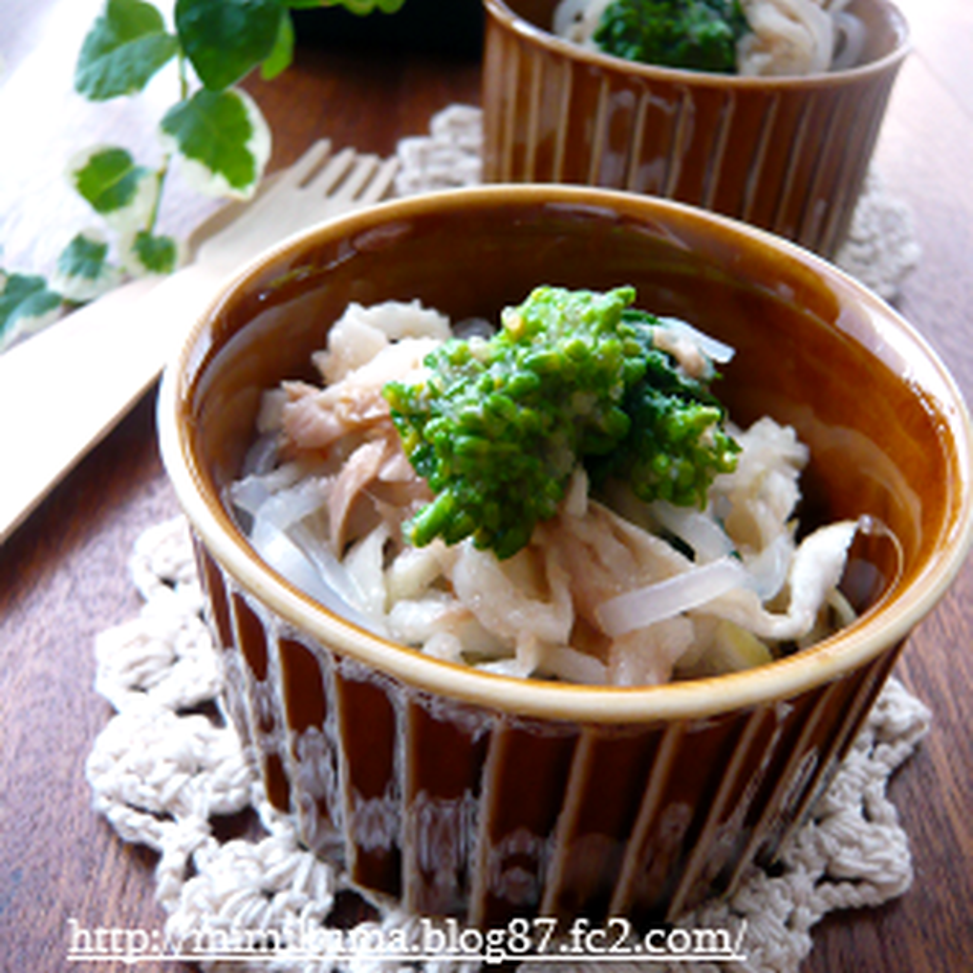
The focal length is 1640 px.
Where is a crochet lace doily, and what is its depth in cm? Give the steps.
Pixel: (300, 890)
Opposite edges: (93, 792), (896, 683)
Size in pixels = √((896 − 93)² + (792 − 683)²) = 810 px
True size ≈ 10.0 cm
Depth = focal length × true size / size in pixels = 1640 × 10.0 / 810 = 20.2 cm
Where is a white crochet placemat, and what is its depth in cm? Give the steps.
Pixel: (856, 256)
Opposite edges: (400, 142), (915, 247)
Size in pixels = √((915 − 400)² + (247 − 142)²) = 526 px
True size ≈ 10.5 cm
Depth = focal length × true size / size in pixels = 1640 × 10.5 / 526 = 32.7 cm
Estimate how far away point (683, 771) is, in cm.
17.3
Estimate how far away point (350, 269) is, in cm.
21.9
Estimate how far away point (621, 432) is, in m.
0.185
